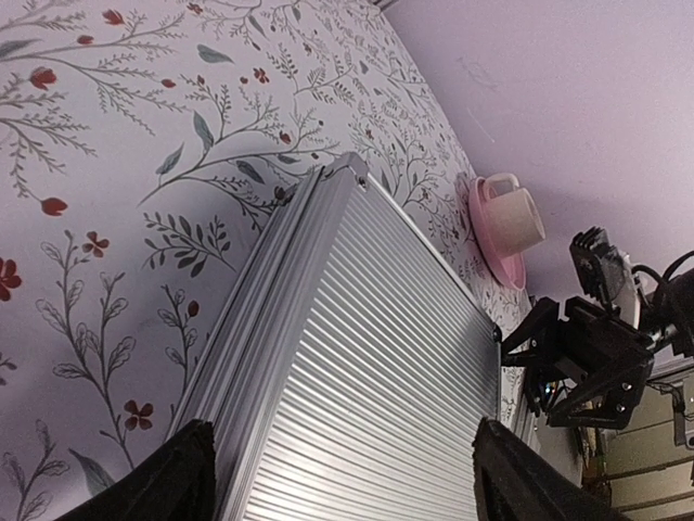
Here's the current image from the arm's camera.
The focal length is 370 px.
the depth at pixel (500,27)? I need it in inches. About 23.5 in from the camera.
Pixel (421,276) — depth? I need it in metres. About 0.227 m from the camera.
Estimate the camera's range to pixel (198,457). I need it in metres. Roughly 0.082 m.
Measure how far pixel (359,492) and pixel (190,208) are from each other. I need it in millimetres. I'd say 163 mm.
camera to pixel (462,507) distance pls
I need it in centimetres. It's roughly 18.5 cm from the lens.
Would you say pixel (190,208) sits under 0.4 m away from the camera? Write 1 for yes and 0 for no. 1
